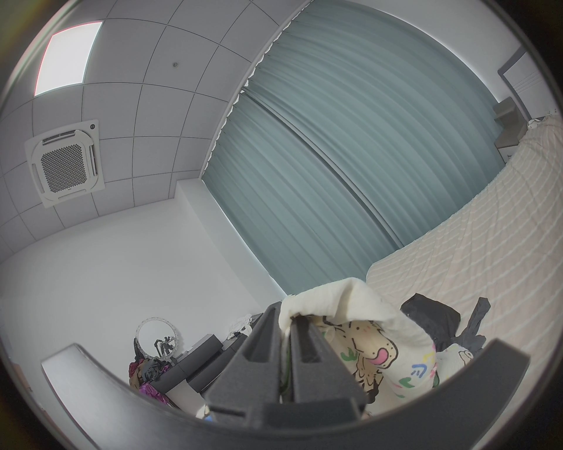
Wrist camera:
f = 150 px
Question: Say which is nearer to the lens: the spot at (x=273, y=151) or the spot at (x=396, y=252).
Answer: the spot at (x=396, y=252)

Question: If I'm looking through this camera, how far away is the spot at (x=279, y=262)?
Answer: ~2.01 m

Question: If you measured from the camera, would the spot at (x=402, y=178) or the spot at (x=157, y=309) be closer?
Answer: the spot at (x=402, y=178)

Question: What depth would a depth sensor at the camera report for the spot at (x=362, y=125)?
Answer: ~1.06 m

